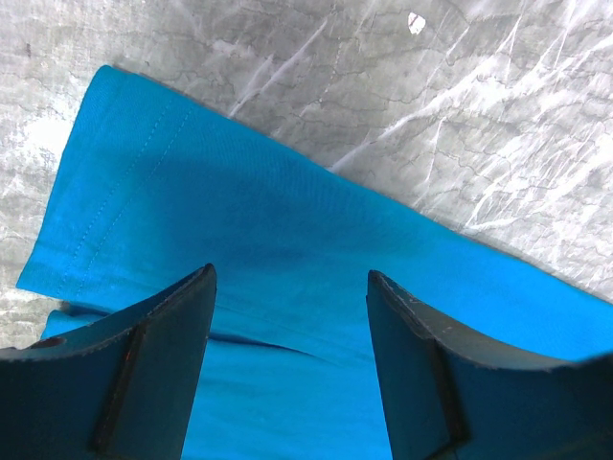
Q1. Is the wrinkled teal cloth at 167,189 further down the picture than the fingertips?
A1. No

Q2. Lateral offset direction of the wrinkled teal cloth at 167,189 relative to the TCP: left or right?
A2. Left

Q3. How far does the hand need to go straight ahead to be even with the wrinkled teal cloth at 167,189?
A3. 2.1 cm

